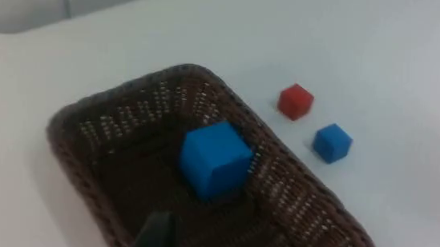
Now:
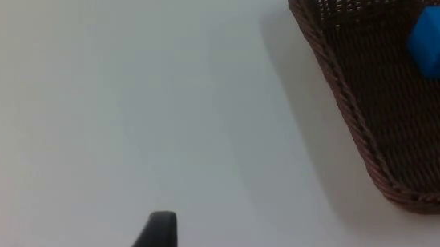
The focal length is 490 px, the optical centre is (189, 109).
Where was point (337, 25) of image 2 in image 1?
[110, 152]
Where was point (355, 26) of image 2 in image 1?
[127, 151]
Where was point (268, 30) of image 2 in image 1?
[34, 176]
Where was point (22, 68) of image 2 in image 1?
out of view
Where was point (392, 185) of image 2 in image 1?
out of view
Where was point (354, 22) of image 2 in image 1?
[126, 146]
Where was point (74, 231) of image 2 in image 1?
out of view
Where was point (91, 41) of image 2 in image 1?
out of view
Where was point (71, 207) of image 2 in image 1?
out of view
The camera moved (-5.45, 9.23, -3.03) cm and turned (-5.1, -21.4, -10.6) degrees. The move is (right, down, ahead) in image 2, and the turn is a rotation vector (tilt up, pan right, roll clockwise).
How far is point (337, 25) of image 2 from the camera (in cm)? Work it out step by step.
Match in image 1: (110, 152)
Lens distortion: small
Corrected for the turn = (110, 152) rotated by (5.1, 21.4, 10.6) degrees = (292, 110)
Parallax in y = 110 - 25 = 85 px
Pixels from centre = 110 - 109 = 1 px
Depth = (focal length · move down - pixels from centre · move ahead) / parallax = (490 · 9.23 - 1 · (-3.03)) / 85 = (4522.7 - (-3.03)) / 85 = 4525.73 / 85 = 53.2 cm
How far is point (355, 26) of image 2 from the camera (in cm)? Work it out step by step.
Match in image 1: (127, 151)
Lens distortion: small
Corrected for the turn = (127, 151) rotated by (5.1, 21.4, 10.6) degrees = (309, 112)
Parallax in y = 112 - 26 = 86 px
Pixels from centre = 112 - 109 = 3 px
Depth = (focal length · move down - pixels from centre · move ahead) / parallax = (490 · 9.23 - 3 · (-3.03)) / 86 = (4522.7 - (-9.09)) / 86 = 4531.79 / 86 = 52.7 cm
